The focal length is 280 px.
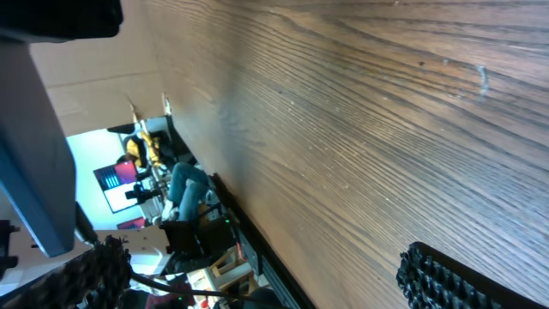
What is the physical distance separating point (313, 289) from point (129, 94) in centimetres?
75.3

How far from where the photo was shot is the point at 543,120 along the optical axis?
117 millimetres

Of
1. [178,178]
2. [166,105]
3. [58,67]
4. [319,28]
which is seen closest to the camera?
[319,28]

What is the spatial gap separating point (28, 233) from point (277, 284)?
1.109ft

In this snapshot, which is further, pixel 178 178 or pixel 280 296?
pixel 178 178

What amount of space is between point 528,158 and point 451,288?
0.093m

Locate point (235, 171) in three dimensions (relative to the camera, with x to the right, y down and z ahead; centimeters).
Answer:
(-6.7, 3.3, 50.8)

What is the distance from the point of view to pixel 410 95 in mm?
166

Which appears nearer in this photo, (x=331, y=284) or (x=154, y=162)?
(x=331, y=284)

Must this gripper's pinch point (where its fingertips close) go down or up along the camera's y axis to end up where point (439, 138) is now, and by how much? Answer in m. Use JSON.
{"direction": "up", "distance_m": 0.043}

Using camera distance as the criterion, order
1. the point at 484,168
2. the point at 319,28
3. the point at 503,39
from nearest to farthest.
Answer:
1. the point at 503,39
2. the point at 484,168
3. the point at 319,28

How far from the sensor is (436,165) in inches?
6.53

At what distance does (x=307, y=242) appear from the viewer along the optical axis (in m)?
0.345

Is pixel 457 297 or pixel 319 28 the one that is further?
pixel 319 28

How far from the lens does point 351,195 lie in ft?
0.799

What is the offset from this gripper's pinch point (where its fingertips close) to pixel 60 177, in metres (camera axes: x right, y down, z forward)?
(-0.097, -0.024, 0.031)

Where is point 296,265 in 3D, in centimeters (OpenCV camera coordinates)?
(3.5, 16.1, 39.8)

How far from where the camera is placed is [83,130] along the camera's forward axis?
78.8 cm

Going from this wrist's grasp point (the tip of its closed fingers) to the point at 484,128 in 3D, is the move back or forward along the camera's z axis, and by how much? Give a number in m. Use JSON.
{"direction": "forward", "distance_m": 0.042}

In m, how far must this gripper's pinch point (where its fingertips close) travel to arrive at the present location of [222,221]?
0.456

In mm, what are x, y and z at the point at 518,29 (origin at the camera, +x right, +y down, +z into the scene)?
(103, -52, 115)

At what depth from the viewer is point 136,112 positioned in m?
0.859

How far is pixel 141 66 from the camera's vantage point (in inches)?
32.02

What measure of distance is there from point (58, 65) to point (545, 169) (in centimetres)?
92.1

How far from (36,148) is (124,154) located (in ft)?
12.431

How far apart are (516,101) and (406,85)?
5.5cm

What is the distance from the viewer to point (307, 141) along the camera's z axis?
0.277 meters
